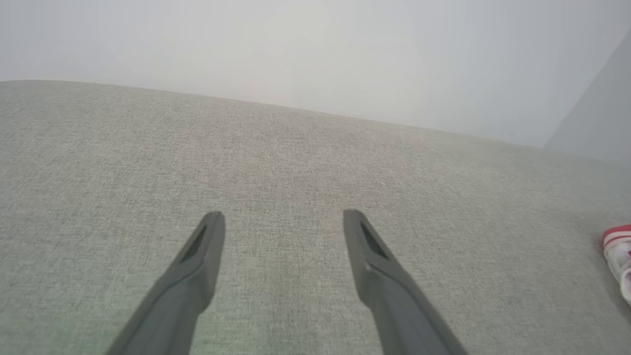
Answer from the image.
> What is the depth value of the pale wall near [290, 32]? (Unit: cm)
The pale wall near [290, 32] appears at a camera distance of 47.6cm.
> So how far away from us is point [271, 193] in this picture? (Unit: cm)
Relative to the camera, point [271, 193] sits at a depth of 21.9cm.
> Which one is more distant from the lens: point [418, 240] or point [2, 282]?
Comparing how far point [418, 240] and point [2, 282] are from the camera, the farther is point [418, 240].
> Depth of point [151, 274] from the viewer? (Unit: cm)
In this image, the depth of point [151, 274] is roughly 15.2cm.
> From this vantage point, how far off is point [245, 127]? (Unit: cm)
In this image, the depth of point [245, 127] is roughly 29.9cm.
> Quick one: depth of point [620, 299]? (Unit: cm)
The estimated depth of point [620, 299] from the camera is 21.6cm.
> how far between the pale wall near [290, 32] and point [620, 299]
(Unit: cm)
A straight line from the pale wall near [290, 32] to point [620, 299] would be 48.4cm long.
